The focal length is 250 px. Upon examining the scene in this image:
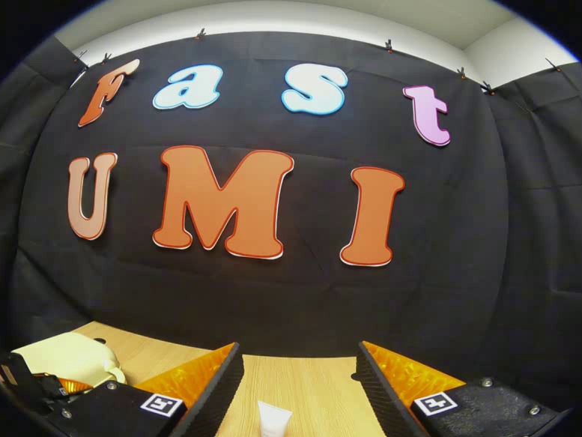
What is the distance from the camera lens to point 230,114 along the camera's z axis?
606 millimetres

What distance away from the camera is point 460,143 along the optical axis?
0.610 meters

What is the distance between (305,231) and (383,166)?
0.290m

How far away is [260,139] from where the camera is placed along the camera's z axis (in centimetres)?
60.6

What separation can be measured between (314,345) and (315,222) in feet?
1.377

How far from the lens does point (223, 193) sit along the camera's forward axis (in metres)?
0.603

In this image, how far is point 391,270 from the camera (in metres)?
0.618

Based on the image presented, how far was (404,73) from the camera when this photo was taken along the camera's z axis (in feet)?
1.979

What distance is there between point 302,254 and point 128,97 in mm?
857

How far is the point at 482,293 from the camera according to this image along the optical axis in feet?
2.002

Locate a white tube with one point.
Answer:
[273,423]

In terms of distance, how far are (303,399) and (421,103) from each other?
0.993 metres

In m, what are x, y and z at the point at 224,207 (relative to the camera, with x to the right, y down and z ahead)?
(-0.171, -0.035, 0.605)

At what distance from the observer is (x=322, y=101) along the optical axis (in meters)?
0.606

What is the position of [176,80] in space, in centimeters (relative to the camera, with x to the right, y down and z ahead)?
(-37.7, -53.1, 61.2)
